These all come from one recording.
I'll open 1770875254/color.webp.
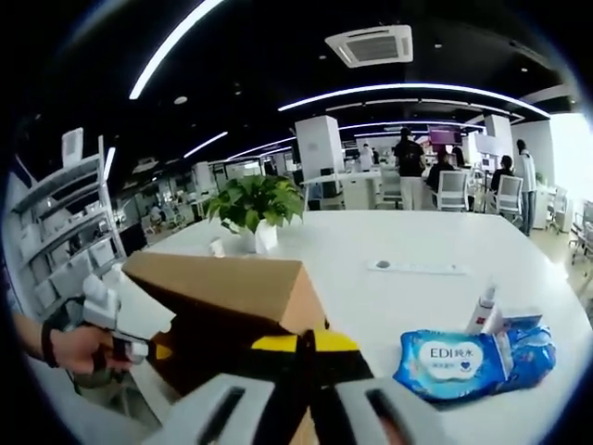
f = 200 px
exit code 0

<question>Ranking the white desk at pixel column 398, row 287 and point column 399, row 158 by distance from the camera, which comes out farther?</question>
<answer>Point column 399, row 158</answer>
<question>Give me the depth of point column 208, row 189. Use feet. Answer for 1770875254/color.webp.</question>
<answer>17.9 feet</answer>
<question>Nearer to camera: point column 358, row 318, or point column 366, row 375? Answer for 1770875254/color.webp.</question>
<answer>Point column 366, row 375</answer>
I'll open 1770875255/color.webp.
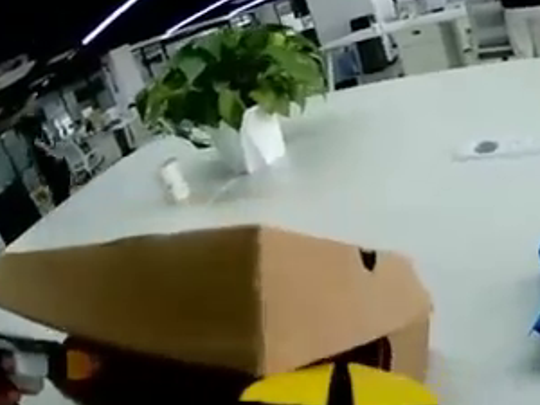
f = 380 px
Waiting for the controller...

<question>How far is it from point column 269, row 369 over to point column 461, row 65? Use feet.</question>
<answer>11.4 feet</answer>
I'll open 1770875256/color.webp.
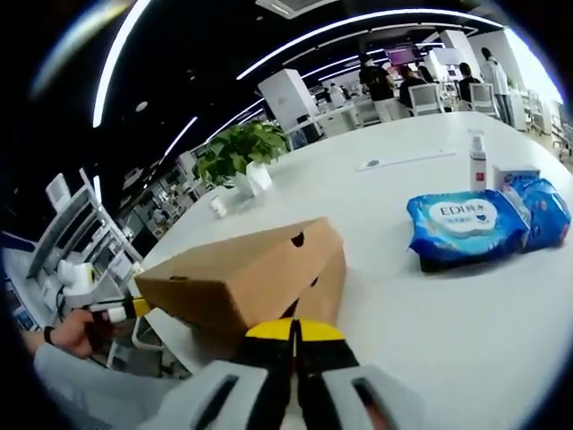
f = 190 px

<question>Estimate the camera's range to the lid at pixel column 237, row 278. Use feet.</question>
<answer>0.3 feet</answer>
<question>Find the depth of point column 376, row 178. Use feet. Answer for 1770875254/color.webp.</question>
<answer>9.6 feet</answer>
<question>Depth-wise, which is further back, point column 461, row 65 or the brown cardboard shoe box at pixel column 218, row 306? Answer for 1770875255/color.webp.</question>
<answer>Point column 461, row 65</answer>
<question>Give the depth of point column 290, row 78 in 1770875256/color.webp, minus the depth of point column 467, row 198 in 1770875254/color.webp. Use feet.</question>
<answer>6.6 feet</answer>
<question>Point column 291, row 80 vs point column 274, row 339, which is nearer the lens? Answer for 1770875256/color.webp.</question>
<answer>Point column 274, row 339</answer>
